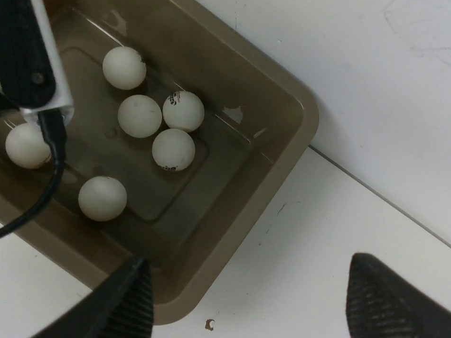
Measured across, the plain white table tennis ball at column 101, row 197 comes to 0.041 m.
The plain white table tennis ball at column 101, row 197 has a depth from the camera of 0.373 m.
